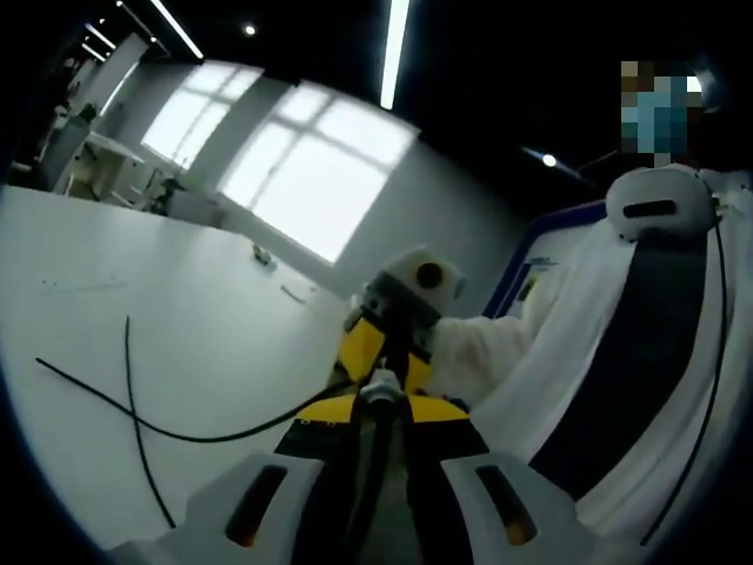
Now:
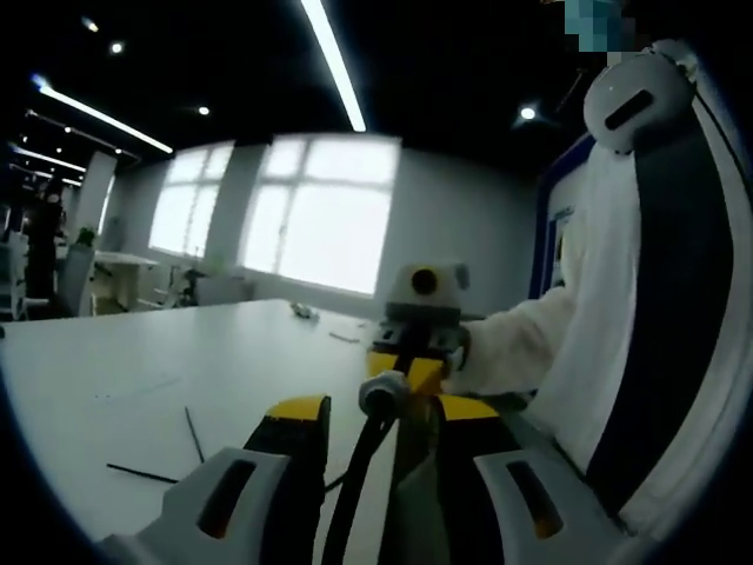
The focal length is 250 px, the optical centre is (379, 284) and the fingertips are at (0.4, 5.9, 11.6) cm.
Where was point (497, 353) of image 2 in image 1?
[443, 355]
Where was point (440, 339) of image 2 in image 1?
[421, 338]
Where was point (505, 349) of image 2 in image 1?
[451, 353]
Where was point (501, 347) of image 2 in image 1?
[449, 351]
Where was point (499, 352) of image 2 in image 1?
[445, 354]
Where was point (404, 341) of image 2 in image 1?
[386, 321]
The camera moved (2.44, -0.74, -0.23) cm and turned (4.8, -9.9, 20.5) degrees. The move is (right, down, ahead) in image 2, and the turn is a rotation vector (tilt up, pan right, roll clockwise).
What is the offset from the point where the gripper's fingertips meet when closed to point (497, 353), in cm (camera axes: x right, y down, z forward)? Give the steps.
Match in image 1: (443, 355)
Lens distortion: too large to triangulate
Depth by eye: about 31.5 cm
Right of the camera: about 16.6 cm
Down from the camera: about 9.7 cm
Offset = (right, down, depth) - fingertips = (16.6, 9.7, 31.5) - (0.4, 5.9, 11.6) = (16.2, 3.8, 19.9) cm
If I closed now, would that point be between the fingertips? no
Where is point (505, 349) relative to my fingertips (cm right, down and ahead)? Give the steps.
Match in image 1: (451, 353)
Lens distortion: too large to triangulate
Depth by eye: about 31.6 cm
Right of the camera: about 18.0 cm
Down from the camera: about 9.2 cm
Offset = (right, down, depth) - fingertips = (18.0, 9.2, 31.6) - (0.4, 5.9, 11.6) = (17.6, 3.3, 20.0) cm
If I closed now, would that point be between the fingertips? no
